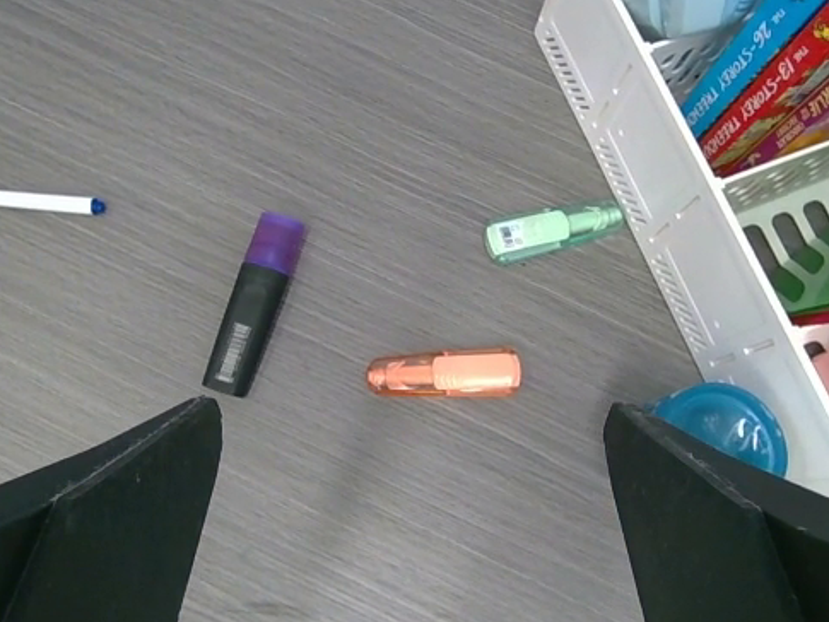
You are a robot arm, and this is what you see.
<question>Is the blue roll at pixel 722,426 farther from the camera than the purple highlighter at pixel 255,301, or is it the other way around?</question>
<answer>The purple highlighter is deeper.</answer>
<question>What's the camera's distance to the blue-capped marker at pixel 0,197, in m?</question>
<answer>Close to 0.379 meters.</answer>
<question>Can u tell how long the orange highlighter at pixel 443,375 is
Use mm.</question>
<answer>Somewhere around 85 millimeters.</answer>
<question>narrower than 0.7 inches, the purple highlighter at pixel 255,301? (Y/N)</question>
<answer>N.</answer>
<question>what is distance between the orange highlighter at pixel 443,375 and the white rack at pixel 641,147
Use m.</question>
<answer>Looks like 0.167 meters.</answer>
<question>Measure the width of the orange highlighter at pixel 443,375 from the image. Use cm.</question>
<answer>Around 2.4 centimeters across.</answer>
